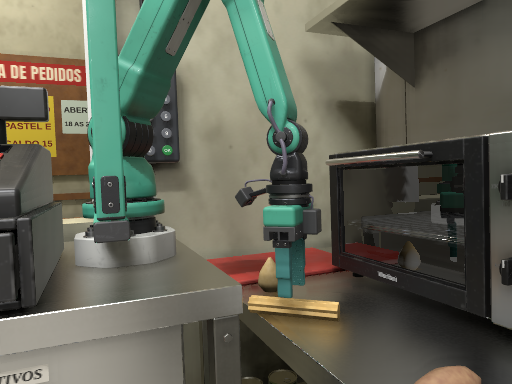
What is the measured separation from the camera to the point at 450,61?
990mm

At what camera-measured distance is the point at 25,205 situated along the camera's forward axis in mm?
454

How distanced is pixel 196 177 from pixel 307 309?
22.30 inches

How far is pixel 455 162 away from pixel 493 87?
0.480 m

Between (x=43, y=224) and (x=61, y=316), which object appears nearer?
(x=61, y=316)

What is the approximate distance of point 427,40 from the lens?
1.055 meters

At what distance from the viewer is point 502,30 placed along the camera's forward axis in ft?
2.828

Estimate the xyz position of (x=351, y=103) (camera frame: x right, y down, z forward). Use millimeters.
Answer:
(300, -278, 1229)

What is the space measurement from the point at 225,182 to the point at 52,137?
5.597 ft

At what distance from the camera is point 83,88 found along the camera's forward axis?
7.815 feet

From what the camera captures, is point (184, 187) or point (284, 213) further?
point (184, 187)

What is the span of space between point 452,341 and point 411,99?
799 mm

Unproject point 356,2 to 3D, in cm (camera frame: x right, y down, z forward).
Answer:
(22.7, -42.7, 88.1)

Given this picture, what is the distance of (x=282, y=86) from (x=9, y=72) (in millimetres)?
2279

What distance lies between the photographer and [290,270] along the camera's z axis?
555 mm

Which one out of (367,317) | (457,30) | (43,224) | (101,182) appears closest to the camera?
(101,182)

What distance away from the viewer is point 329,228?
1.208 meters

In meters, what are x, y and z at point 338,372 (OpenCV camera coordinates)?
(0.089, 0.195, 0.423)

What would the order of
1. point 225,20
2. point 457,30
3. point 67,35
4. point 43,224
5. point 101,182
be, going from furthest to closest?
point 67,35, point 225,20, point 457,30, point 43,224, point 101,182

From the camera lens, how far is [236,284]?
0.493 meters

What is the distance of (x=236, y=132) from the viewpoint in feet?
3.566

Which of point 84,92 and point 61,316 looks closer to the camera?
point 61,316

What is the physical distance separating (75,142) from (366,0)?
2.017 meters
